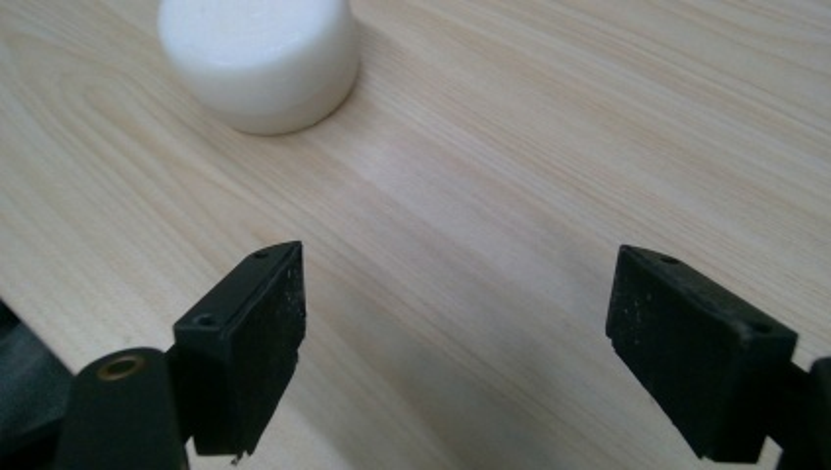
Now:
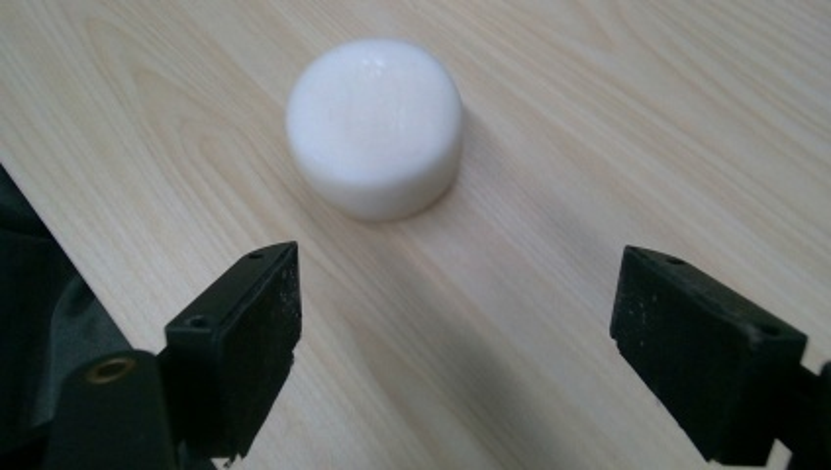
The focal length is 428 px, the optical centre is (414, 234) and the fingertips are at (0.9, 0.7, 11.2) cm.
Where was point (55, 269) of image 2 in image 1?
out of view
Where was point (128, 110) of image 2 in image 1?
[1, 73]
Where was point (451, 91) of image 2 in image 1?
out of view
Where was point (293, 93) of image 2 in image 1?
[163, 2]
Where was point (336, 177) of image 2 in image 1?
[213, 66]
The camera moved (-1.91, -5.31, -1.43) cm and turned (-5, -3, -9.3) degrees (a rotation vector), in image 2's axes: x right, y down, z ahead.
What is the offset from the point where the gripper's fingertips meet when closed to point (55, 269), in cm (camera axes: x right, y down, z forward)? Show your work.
Same point in image 1: out of view, so can't triangulate
Depth ≈ 18.8 cm
Right of the camera ≈ -16.0 cm
Down from the camera ≈ 1.5 cm
From the fingertips = (right, down, depth) - fingertips = (-16.0, 1.5, 18.8) - (0.9, 0.7, 11.2) = (-16.9, 0.8, 7.6) cm
Is that point where the fingertips would close? no
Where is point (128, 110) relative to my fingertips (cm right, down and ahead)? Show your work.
Same point in image 1: (1, 73)
Lens distortion: small
Corrected for the turn = (1, 73) rotated by (5, 3, 9.3) degrees = (59, -26)
Disparity in y = -26 - 110 = -136 px
Pixels from centre = -26 - 234 = -260 px
Depth = (focal length · move down - pixels from centre · move ahead) / disparity = (428 · (-5.31) - (-260) · (-1.43)) / (-136) = (-2272.68 - 371.8) / (-136) = -2644.48 / (-136) = 19.4 cm
Right of the camera ≈ -13.1 cm
Down from the camera ≈ -5.7 cm
From the fingertips = (right, down, depth) - fingertips = (-13.1, -5.7, 19.4) - (0.9, 0.7, 11.2) = (-14.0, -6.4, 8.2) cm
Is that point where the fingertips would close? no
